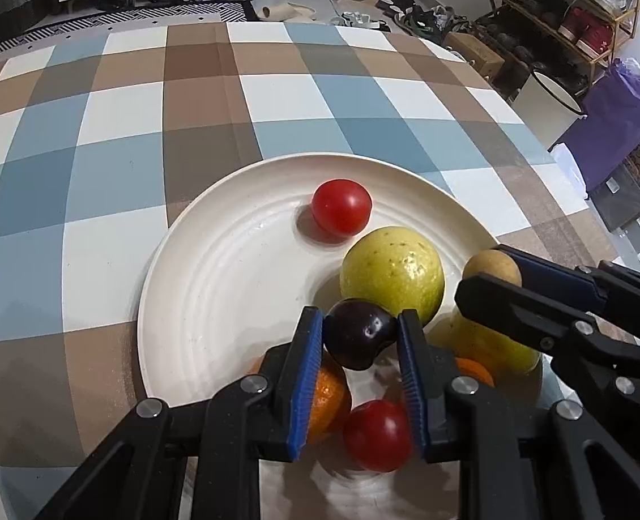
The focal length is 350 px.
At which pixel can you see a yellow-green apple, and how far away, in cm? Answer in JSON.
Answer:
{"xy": [391, 273], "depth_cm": 16.3}

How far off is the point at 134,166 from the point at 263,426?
0.723ft

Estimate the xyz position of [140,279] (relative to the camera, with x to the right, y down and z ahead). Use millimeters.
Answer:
(-107, 13, 188)

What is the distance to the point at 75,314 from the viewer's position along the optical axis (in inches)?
6.55

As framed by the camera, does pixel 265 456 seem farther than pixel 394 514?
No

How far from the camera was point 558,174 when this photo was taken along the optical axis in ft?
1.16

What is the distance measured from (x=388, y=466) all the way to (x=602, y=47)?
1.72 metres

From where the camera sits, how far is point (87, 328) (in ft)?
0.54

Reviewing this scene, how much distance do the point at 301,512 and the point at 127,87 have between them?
34.6 cm

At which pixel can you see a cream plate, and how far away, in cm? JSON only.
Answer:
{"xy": [223, 270], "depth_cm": 19.6}

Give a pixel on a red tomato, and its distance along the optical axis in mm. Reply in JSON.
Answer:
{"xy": [342, 206], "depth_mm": 206}

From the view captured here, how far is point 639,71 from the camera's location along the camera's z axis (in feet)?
2.67

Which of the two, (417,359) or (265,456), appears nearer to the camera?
(265,456)

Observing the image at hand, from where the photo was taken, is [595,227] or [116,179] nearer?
[116,179]

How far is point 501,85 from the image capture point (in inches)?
53.76

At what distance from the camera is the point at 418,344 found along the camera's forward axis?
0.330ft

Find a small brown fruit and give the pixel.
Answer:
[492,268]

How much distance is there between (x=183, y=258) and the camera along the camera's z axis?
0.18 meters

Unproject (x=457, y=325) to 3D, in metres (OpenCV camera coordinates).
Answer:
(0.075, 0.038, 0.181)

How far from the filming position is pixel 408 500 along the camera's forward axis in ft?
0.48

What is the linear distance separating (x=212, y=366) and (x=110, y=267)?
0.09 m

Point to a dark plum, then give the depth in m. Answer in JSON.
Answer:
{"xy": [360, 333], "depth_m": 0.123}
